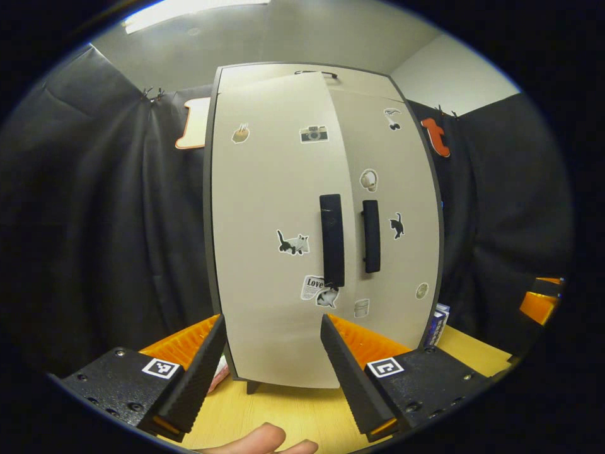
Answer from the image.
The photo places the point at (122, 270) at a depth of 44.2 cm.
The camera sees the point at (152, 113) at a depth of 58.1 cm.
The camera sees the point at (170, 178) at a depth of 62.6 cm.
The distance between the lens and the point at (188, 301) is 64.4 cm.
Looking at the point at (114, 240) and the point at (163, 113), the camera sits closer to the point at (114, 240).
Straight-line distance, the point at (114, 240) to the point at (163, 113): 65.3 cm.
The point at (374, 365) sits 6.7 cm from the camera.
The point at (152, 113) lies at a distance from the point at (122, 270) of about 77.9 cm.
